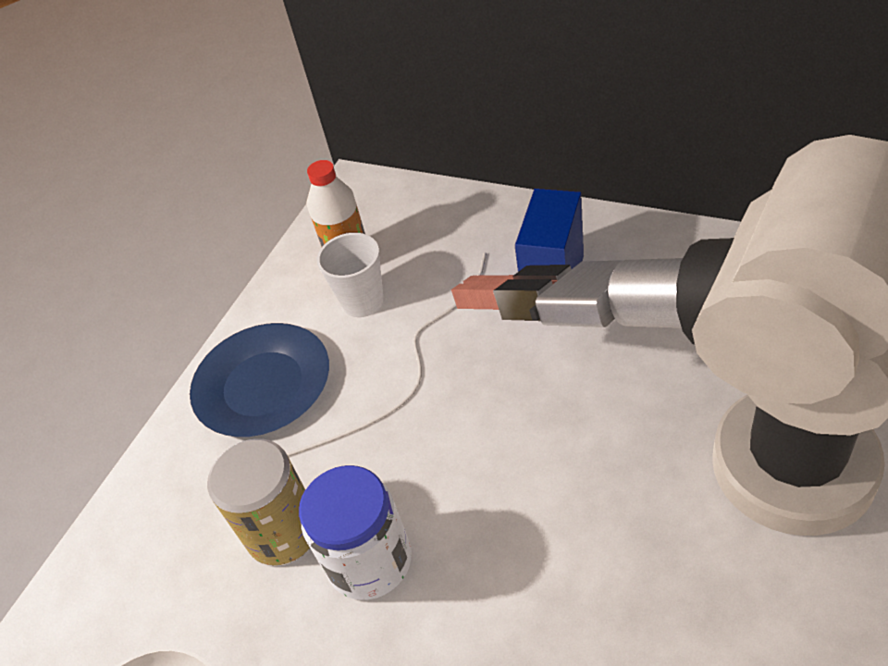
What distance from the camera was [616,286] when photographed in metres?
0.694

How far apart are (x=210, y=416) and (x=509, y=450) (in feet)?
1.058

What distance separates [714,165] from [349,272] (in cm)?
43.2

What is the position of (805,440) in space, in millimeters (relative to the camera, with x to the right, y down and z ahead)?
(291, 87, 696)

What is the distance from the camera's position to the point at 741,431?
79.0 centimetres

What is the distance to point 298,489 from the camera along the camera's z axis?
0.771 meters

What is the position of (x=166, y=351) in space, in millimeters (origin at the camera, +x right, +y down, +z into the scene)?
(-642, 42, 2006)

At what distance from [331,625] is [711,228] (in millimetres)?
613

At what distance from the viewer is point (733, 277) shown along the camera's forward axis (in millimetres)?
584

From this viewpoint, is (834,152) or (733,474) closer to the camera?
(834,152)

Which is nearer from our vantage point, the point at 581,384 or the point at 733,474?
the point at 733,474

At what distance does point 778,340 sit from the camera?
22.86 inches

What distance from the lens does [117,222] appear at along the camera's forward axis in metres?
2.350

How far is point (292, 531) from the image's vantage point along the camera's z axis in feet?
2.555

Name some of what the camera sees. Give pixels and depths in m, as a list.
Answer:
- jar (355, 532): 0.699 m
- plate (259, 379): 0.960 m

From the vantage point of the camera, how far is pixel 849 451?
0.726 metres

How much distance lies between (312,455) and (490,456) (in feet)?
0.605

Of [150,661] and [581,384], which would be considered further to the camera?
[581,384]
